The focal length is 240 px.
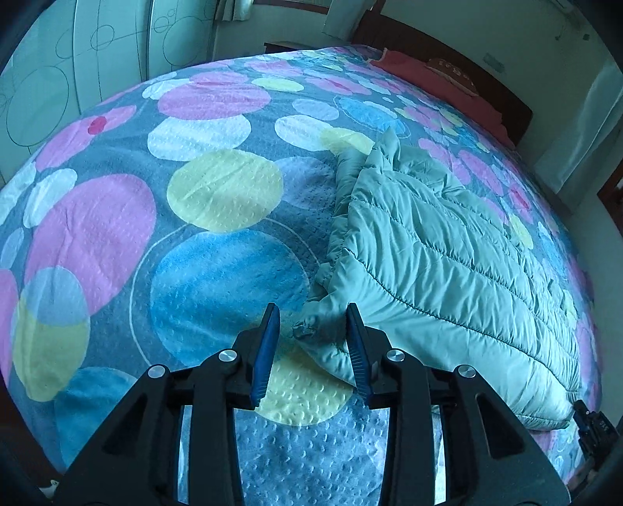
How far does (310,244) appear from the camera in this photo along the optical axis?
192 mm

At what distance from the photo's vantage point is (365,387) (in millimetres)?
72

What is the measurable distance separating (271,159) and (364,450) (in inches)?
10.49

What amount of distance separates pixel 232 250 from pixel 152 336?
0.085 m

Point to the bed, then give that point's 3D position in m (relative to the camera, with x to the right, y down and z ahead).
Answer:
(218,280), at (-0.063, 0.019, 0.152)

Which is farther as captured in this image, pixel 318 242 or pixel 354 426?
pixel 318 242

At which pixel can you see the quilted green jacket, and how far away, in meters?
(436, 264), 0.159 meters

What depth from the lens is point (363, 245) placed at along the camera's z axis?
0.148m

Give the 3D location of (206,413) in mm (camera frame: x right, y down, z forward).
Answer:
(-28, 44, 49)

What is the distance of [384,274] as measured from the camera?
0.479 ft

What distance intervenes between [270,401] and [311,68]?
2.470 ft

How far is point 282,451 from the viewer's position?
102 millimetres

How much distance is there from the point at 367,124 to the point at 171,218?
0.341 metres

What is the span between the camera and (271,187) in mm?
213

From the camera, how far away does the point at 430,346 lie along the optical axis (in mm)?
129

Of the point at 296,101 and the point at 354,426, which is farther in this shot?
the point at 296,101

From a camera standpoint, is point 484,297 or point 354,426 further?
point 484,297

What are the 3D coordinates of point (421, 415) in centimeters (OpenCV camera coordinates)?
(3.0, 4.4, 4.8)

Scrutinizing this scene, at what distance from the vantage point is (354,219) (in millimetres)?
159
